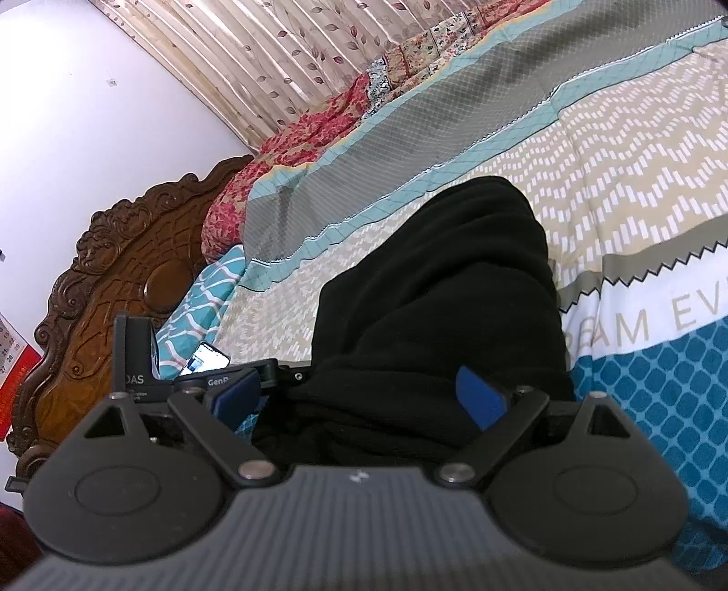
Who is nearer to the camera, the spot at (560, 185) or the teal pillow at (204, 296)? spot at (560, 185)
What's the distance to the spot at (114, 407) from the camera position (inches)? 2.7
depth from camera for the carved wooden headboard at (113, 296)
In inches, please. 38.5
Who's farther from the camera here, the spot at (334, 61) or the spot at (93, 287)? spot at (334, 61)
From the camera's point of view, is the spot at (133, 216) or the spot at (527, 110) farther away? spot at (133, 216)
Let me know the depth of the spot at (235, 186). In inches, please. 47.7
